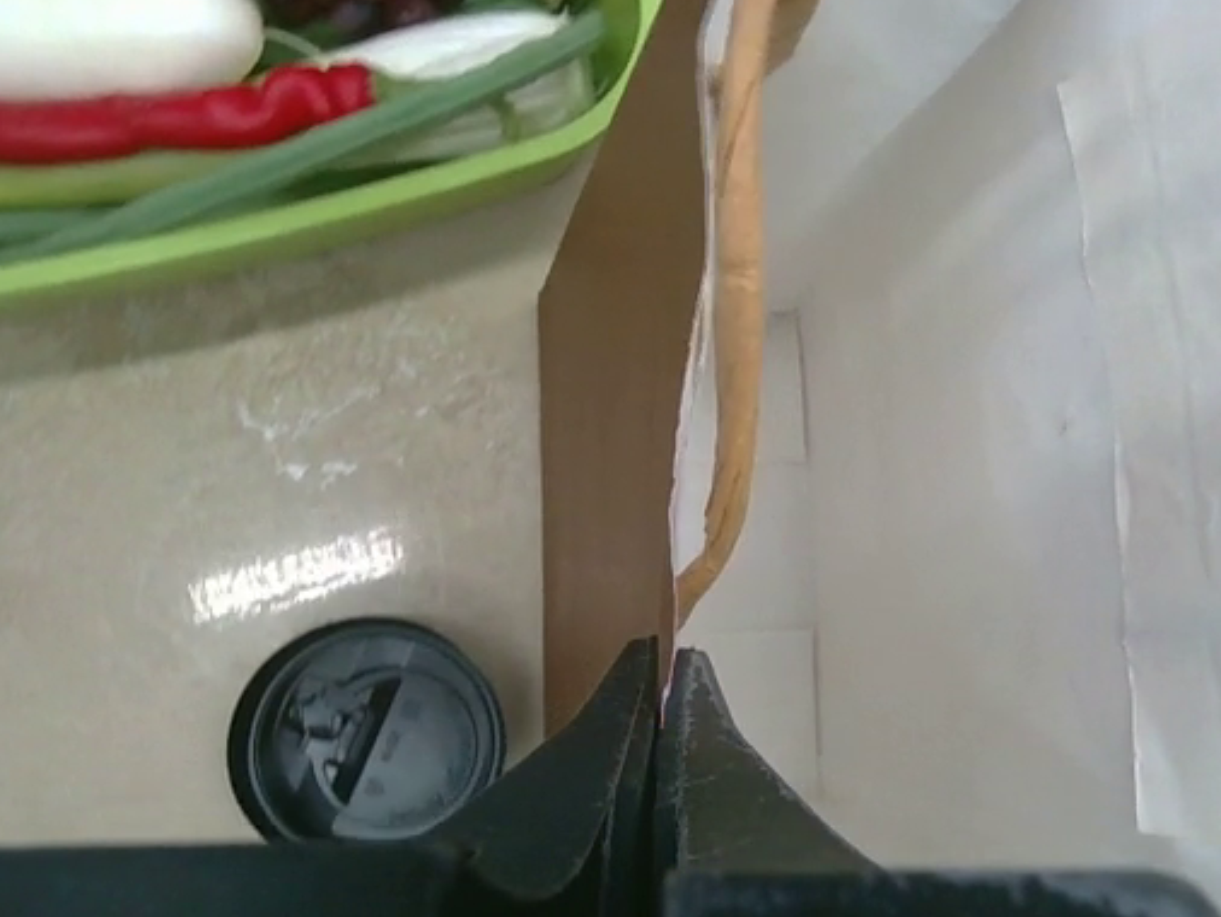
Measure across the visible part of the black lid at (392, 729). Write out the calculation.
Real size ≈ 9.4 cm
Opposite edges: (232, 729), (503, 729)
Size in pixels = 503 − 232 = 271 px
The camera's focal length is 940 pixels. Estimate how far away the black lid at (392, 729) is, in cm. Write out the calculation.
Distance = focal length × real size ÷ size in pixels = 940 × 9.4 ÷ 271 = 32.6 cm
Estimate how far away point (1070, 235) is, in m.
0.243
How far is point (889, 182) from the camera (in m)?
0.298
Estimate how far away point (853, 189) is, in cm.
30.9
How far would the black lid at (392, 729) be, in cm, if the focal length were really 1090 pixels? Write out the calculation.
Distance = focal length × real size ÷ size in pixels = 1090 × 9.4 ÷ 271 = 37.8 cm
